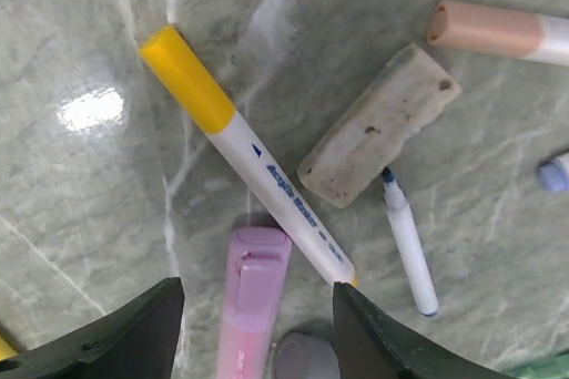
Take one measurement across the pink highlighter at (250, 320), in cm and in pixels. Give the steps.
True size ≈ 2.1 cm
Edges: (222, 315), (273, 324)
Apparent size = √((273 - 222)² + (324 - 315)²) = 52 px
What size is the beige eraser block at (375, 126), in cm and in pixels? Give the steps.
True size ≈ 5.4 cm
Edges: (312, 191), (437, 64)
Apparent size = √((437 - 312)² + (191 - 64)²) = 178 px
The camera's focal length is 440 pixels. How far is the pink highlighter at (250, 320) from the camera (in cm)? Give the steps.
Depth = focal length × true size / apparent size = 440 × 2.1 / 52 = 17.8 cm
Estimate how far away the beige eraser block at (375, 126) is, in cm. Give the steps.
Depth = focal length × true size / apparent size = 440 × 5.4 / 178 = 13.3 cm
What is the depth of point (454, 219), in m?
0.180
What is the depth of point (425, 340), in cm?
9.2
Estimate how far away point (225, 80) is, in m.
0.132
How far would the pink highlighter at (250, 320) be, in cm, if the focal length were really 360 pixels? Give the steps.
Depth = focal length × true size / apparent size = 360 × 2.1 / 52 = 14.5 cm
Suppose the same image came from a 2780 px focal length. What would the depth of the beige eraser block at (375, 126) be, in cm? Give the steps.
Depth = focal length × true size / apparent size = 2780 × 5.4 / 178 = 84.3 cm
